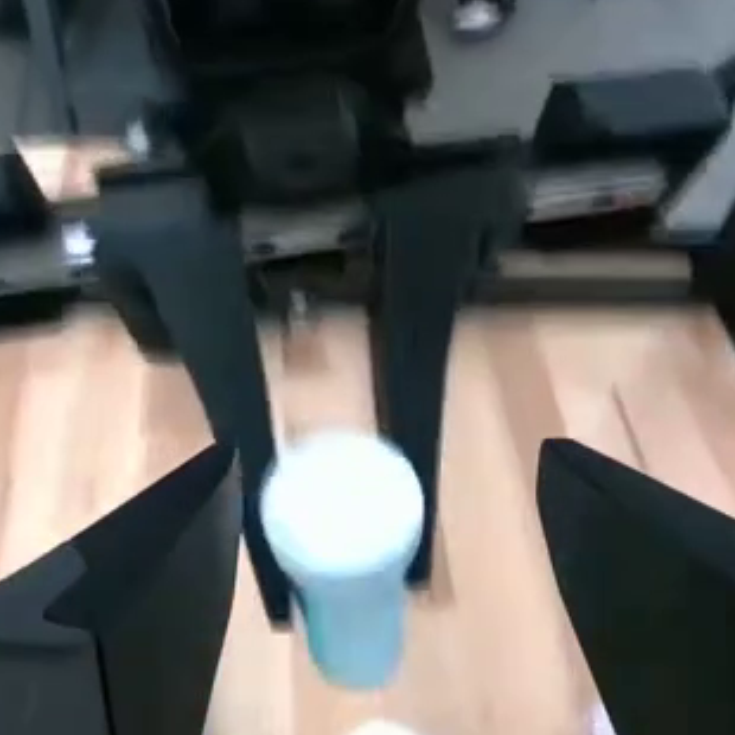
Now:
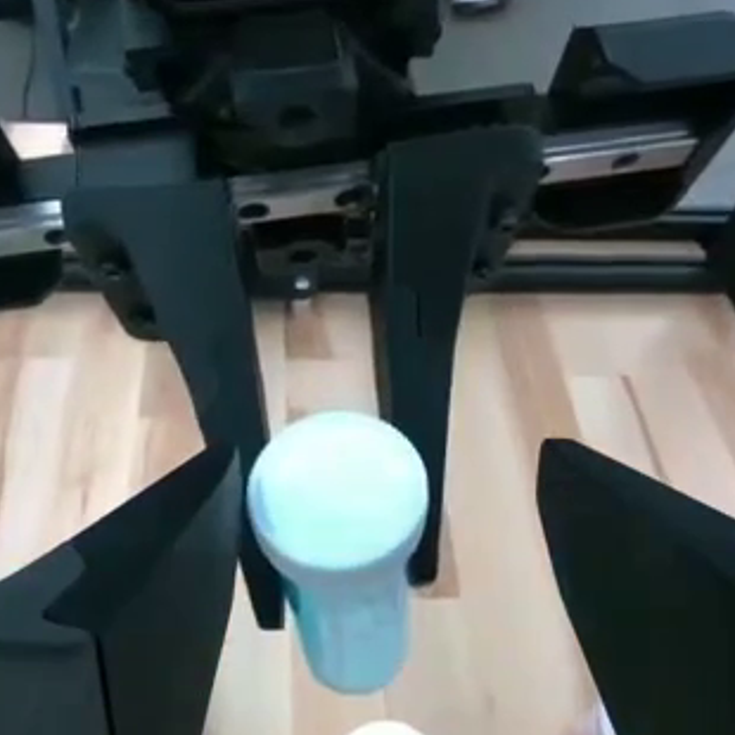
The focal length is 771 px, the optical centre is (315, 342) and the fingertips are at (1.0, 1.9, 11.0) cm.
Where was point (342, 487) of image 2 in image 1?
[344, 497]
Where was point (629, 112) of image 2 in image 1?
[607, 156]
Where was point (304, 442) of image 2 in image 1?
[310, 457]
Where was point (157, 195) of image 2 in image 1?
[175, 236]
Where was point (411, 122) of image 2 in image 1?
[407, 163]
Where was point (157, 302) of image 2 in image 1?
[175, 331]
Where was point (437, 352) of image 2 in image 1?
[431, 372]
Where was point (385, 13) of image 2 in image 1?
[383, 70]
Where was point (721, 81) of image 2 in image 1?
[687, 132]
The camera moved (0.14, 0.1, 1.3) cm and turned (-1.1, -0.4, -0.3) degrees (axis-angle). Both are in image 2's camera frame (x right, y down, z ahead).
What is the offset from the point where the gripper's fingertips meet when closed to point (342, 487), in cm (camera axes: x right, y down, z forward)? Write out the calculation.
Match in image 1: (344, 497)
Lens distortion: small, but the point shifts too little to triangulate reliably
Depth by eye ≈ 10.9 cm
Right of the camera = (x − centre x) × depth ÷ focal length = (342 − 315) × 10.9 ÷ 771 = 0.4 cm
Down from the camera = (y − centre y) × depth ÷ focal length = (487 − 342) × 10.9 ÷ 771 = 2.0 cm
From the fingertips = (right, down, depth) − fingertips = (0.4, 2.0, 10.9) − (1.0, 1.9, 11.0) = (-0.6, 0.1, -0.1) cm
Between the fingers? yes
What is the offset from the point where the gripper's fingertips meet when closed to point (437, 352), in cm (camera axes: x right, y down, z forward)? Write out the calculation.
Match in image 1: (431, 372)
Lens distortion: small
Corrected for the turn = (431, 372) rotated by (1.1, 0.4, 0.3) degrees = (436, 358)
Parallax in y = 358 − 352 = 6 px, too small to triangulate
Depth by eye ≈ 13.6 cm
Right of the camera = (x − centre x) × depth ÷ focal length = (437 − 315) × 13.6 ÷ 771 = 2.2 cm
Down from the camera = (y − centre y) × depth ÷ focal length = (352 − 342) × 13.6 ÷ 771 = 0.2 cm
From the fingertips = (right, down, depth) − fingertips = (2.2, 0.2, 13.6) − (1.0, 1.9, 11.0) = (1.2, -1.7, 2.6) cm
Between the fingers? no
